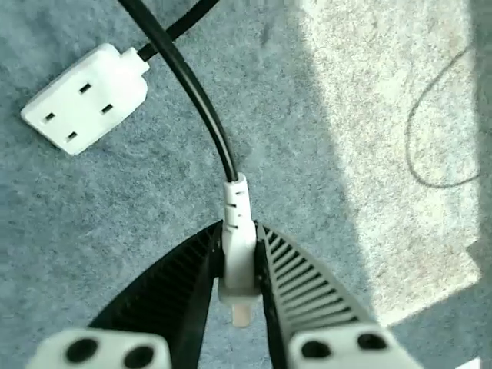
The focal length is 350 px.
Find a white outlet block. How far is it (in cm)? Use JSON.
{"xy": [84, 96], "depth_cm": 15.1}
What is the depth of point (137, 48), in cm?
16.8
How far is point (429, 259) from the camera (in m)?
0.291
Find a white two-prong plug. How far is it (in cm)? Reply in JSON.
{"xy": [237, 245], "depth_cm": 11.8}
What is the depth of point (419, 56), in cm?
20.5
